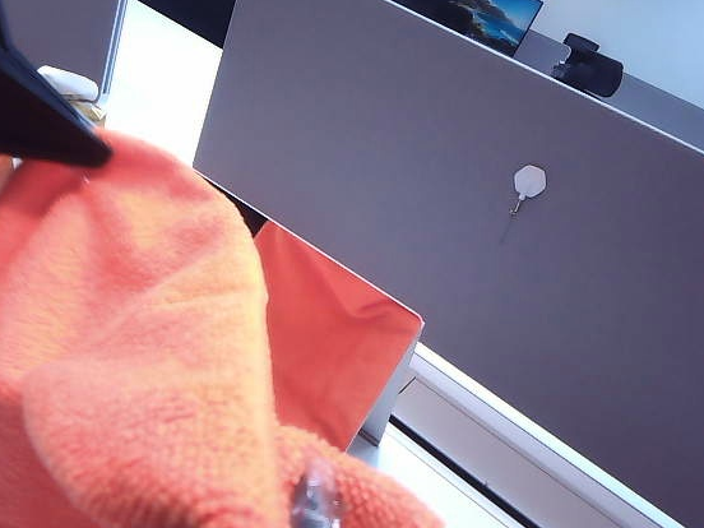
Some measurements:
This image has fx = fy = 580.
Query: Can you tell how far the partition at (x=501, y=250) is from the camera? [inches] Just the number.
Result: 24.2
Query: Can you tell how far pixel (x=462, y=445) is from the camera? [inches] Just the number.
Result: 23.6
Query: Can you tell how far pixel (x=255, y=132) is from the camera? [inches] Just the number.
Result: 28.9
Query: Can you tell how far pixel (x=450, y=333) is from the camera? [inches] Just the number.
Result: 26.3
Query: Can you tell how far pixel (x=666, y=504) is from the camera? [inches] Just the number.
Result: 23.4
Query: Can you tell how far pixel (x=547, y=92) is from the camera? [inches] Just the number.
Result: 21.8
